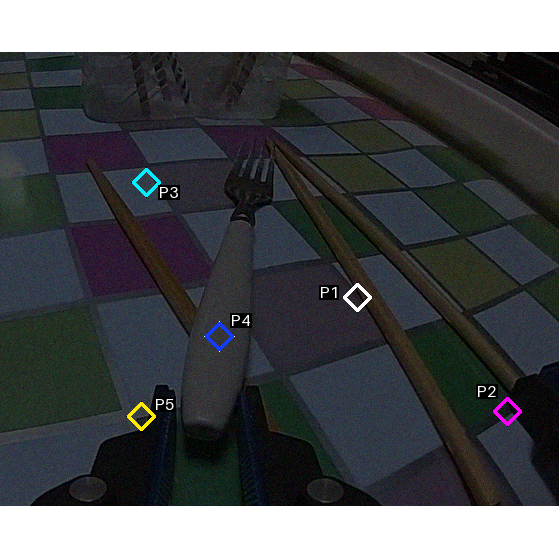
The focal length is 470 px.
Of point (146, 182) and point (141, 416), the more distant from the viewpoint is point (146, 182).
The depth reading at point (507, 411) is 0.16 m.
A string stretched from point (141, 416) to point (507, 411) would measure 0.13 m.
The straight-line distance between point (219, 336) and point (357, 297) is 0.07 m.
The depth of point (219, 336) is 0.14 m.
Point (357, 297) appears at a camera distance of 0.19 m.
